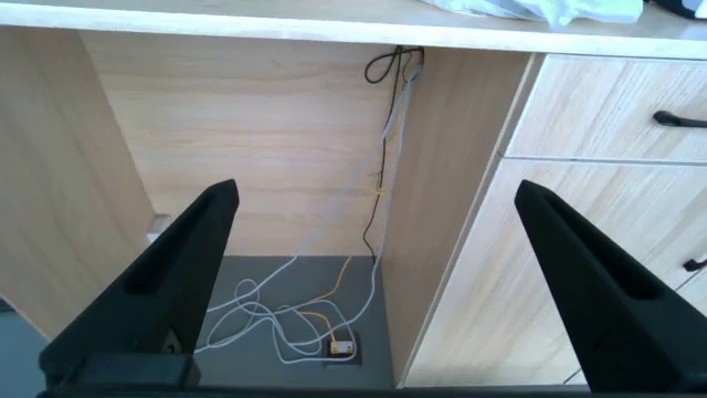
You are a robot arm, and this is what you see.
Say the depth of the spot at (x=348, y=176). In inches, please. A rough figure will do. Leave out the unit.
45
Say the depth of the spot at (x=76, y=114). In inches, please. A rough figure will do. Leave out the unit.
32
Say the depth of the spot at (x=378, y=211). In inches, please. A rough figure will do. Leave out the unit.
49
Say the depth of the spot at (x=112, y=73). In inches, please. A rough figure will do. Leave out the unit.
35
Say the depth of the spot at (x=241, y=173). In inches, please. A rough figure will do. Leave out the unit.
44
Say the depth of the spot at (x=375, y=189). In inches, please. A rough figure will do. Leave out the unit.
47
